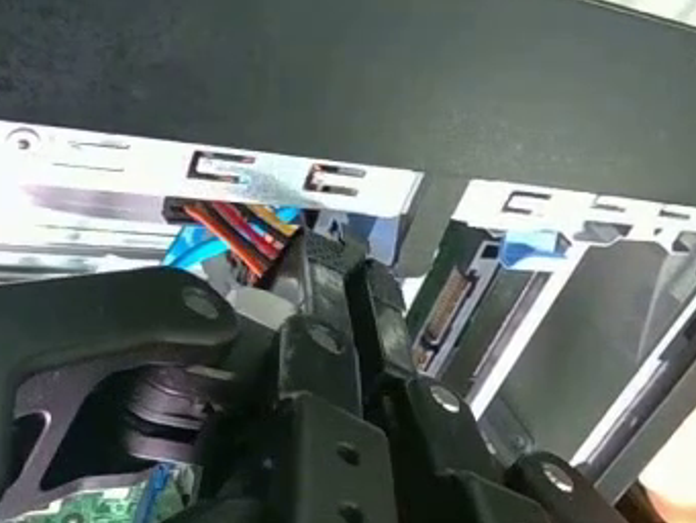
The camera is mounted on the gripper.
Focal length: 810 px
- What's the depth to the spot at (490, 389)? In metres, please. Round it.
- Approximately 0.24 m.
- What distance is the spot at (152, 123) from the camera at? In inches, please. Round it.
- Approximately 5 in.
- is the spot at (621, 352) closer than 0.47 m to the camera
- Yes.
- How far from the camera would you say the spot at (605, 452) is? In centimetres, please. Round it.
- Approximately 26 cm.
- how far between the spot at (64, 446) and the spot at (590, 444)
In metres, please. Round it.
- Approximately 0.19 m.
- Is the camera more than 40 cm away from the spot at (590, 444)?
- No.
